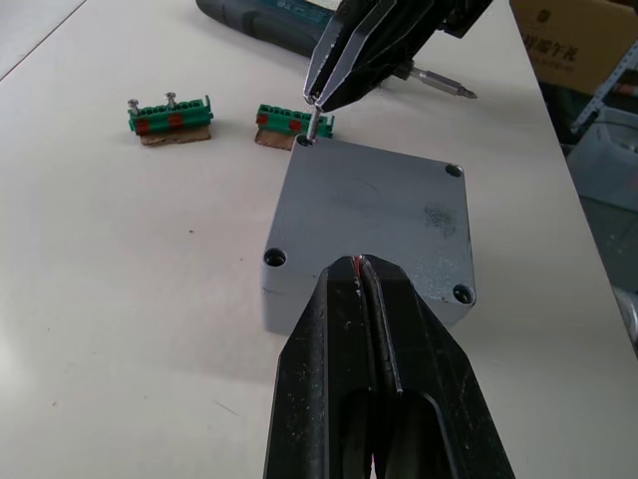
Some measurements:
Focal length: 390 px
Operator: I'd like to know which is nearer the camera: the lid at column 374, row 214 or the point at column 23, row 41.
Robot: The lid at column 374, row 214
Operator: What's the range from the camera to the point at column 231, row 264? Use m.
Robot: 0.196 meters
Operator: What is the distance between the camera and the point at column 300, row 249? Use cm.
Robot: 13.3 centimeters
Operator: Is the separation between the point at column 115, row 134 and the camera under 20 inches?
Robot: Yes
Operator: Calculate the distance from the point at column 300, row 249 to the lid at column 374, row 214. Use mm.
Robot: 36 millimeters
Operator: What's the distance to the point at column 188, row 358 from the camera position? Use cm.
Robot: 16.7 centimeters
